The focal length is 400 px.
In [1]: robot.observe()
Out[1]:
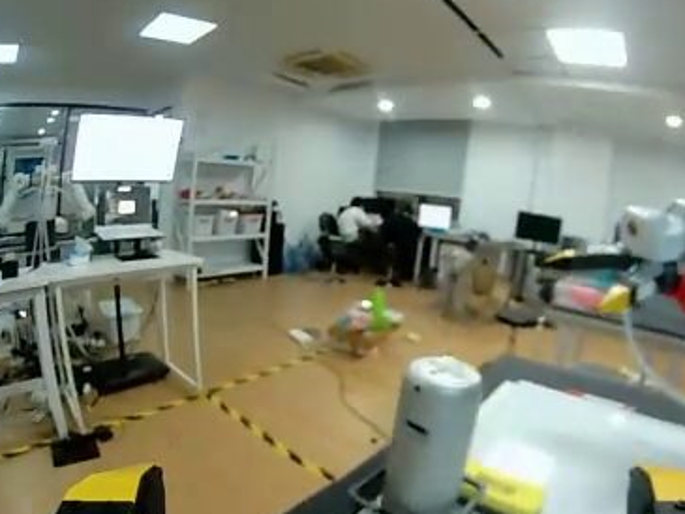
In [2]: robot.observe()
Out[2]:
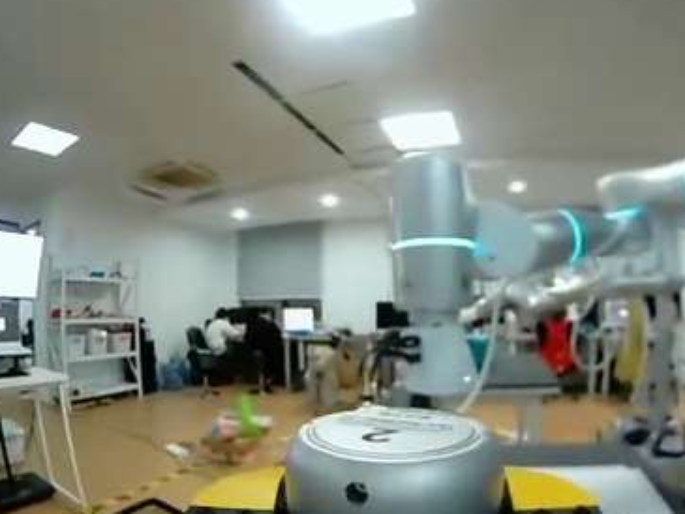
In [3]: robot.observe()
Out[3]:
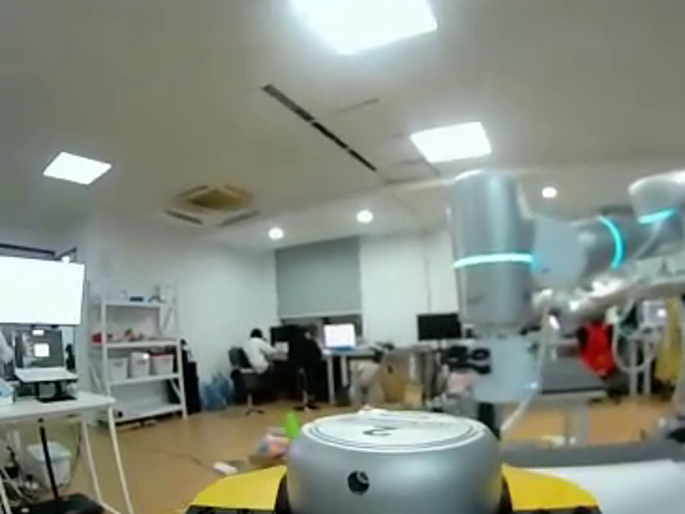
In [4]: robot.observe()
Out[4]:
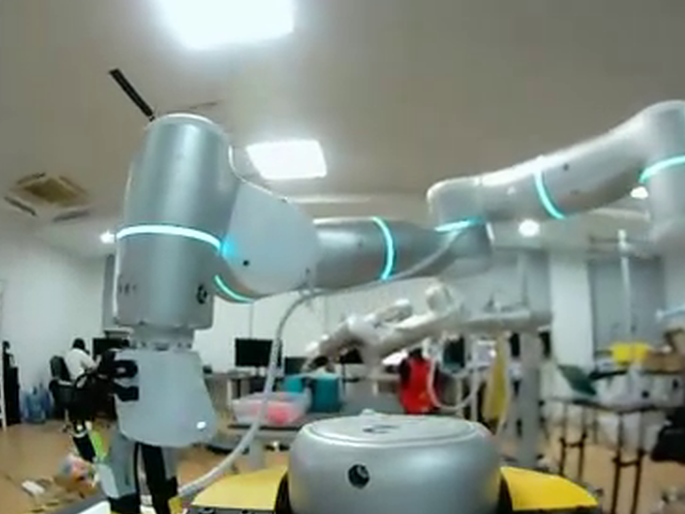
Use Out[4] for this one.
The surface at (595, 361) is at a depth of 4.3 meters.
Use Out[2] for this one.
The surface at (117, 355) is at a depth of 4.2 meters.
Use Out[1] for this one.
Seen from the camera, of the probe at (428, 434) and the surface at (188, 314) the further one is the surface at (188, 314).
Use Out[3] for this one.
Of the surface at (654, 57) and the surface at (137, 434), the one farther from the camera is the surface at (137, 434).
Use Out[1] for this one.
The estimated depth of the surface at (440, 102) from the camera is 4.7 meters.
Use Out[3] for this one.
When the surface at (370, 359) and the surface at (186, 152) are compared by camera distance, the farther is the surface at (370, 359).
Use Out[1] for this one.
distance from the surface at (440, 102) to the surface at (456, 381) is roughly 5.0 meters
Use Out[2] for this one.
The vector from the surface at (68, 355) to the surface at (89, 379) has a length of 0.5 meters.
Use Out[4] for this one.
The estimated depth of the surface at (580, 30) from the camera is 1.6 meters.
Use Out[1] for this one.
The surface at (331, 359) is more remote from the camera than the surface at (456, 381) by 2.5 meters.
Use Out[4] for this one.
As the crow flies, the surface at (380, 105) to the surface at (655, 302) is 4.2 meters.
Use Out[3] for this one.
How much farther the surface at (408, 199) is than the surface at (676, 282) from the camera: 3.1 meters.
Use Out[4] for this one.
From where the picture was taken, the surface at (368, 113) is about 2.7 meters away.
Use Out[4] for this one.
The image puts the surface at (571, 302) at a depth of 4.6 meters.
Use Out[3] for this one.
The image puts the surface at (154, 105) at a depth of 2.5 meters.
